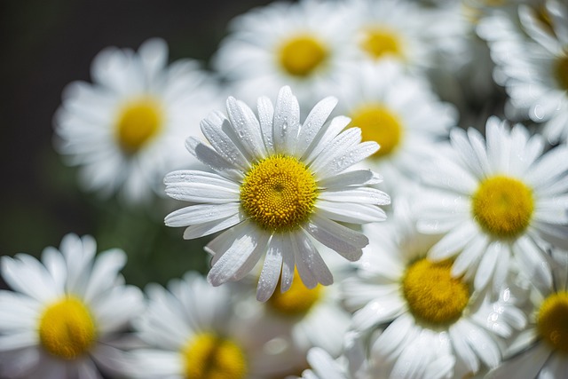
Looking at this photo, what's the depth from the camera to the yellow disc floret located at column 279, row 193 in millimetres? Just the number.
290

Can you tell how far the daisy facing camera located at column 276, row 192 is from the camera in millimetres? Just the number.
290

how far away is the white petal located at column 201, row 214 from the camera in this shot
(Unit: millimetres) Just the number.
287

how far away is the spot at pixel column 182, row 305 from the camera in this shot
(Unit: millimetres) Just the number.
339

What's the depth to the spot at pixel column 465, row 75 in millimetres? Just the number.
384

